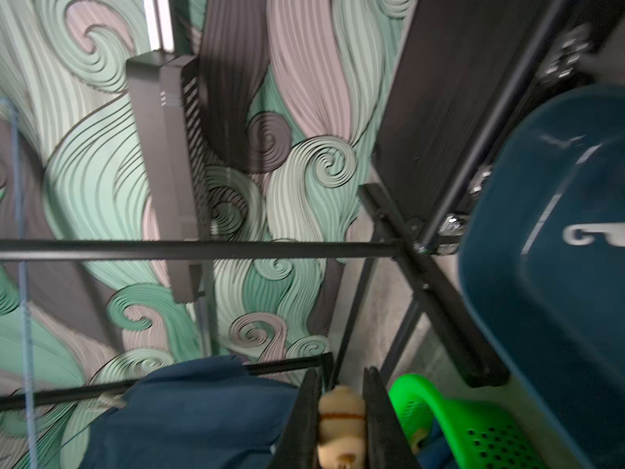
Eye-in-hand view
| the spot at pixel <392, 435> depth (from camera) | 0.064m |
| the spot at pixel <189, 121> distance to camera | 0.388m |
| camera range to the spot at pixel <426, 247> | 0.285m |
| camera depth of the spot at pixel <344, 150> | 0.581m |
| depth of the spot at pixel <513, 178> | 0.187m |
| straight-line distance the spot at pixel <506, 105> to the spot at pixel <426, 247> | 0.145m |
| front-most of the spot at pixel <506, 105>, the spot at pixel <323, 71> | the spot at pixel <506, 105> |
